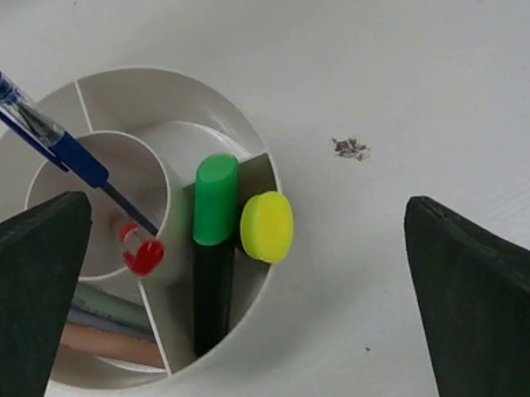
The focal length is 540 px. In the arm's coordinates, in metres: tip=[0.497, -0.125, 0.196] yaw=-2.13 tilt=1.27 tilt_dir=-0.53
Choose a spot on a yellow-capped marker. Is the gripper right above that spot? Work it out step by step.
Yellow-capped marker: at (267, 214)
Going straight down, the gripper lands at: (261, 242)
Error right in the picture ≈ 0.002 m
Error up in the picture ≈ 0.010 m
Picture right, in the arm's axes = (cos(yaw), sin(yaw)) = (cos(-2.13), sin(-2.13)) = (-0.531, -0.848)
Picture up, in the arm's axes = (-sin(yaw), cos(yaw)) = (0.848, -0.531)
Move = error right × picture right + error up × picture up = 0.002 × (-0.531, -0.848) + 0.010 × (0.848, -0.531) = (0.007, -0.007) m
Goal = tip + move = (0.497, -0.125) + (0.007, -0.007) = (0.504, -0.132) m
Distance to move = √(0.007² + (-0.007)²) = 0.010 m
Lined up (within 0.02 m)? 0.010 < 0.02, so yes
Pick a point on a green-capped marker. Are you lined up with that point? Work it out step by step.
Green-capped marker: at (216, 190)
Going straight down, the gripper lands at: (261, 242)
Error right in the picture ≈ -0.020 m
Error up in the picture ≈ 0.025 m
Picture right, in the arm's axes = (cos(yaw), sin(yaw)) = (cos(-2.13), sin(-2.13)) = (-0.531, -0.848)
Picture up, in the arm's axes = (-sin(yaw), cos(yaw)) = (0.848, -0.531)
Move = error right × picture right + error up × picture up = -0.020 × (-0.531, -0.848) + 0.025 × (0.848, -0.531) = (0.032, 0.004) m
Goal = tip + move = (0.497, -0.125) + (0.032, 0.004) = (0.529, -0.121) m
Distance to move = √(0.032² + 0.004²) = 0.032 m
Lined up (within 0.02 m)? 0.032 ≥ 0.02, so no
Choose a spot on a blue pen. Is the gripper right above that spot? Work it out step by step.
Blue pen: at (6, 101)
Going straight down, the gripper lands at: (261, 242)
Error right in the picture ≈ -0.091 m
Error up in the picture ≈ 0.048 m
Picture right, in the arm's axes = (cos(yaw), sin(yaw)) = (cos(-2.13), sin(-2.13)) = (-0.531, -0.848)
Picture up, in the arm's axes = (-sin(yaw), cos(yaw)) = (0.848, -0.531)
Move = error right × picture right + error up × picture up = -0.091 × (-0.531, -0.848) + 0.048 × (0.848, -0.531) = (0.089, 0.052) m
Goal = tip + move = (0.497, -0.125) + (0.089, 0.052) = (0.586, -0.073) m
Distance to move = √(0.089² + 0.052²) = 0.103 m
Lined up (within 0.02 m)? 0.103 ≥ 0.02, so no
